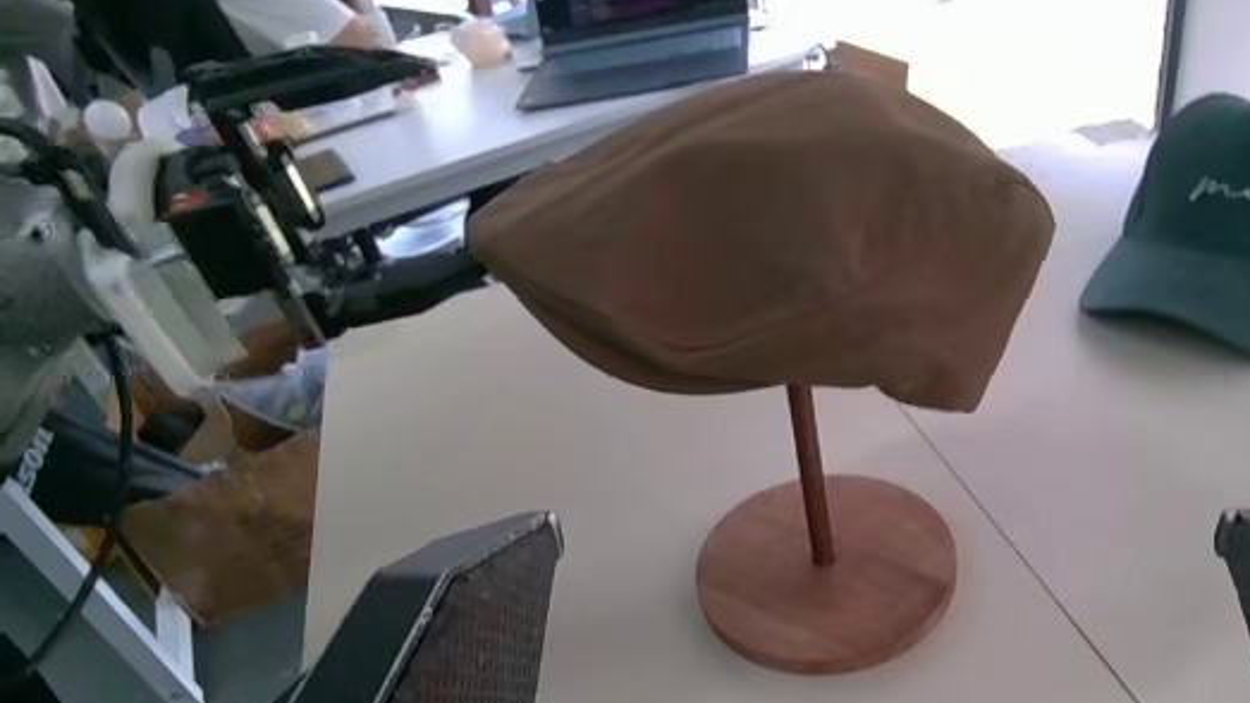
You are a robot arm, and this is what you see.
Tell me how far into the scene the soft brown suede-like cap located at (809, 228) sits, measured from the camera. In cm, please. Roughly 35.0 centimetres
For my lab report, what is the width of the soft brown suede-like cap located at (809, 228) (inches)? Roughly 4.9 inches
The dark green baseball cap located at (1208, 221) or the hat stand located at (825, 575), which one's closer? The hat stand
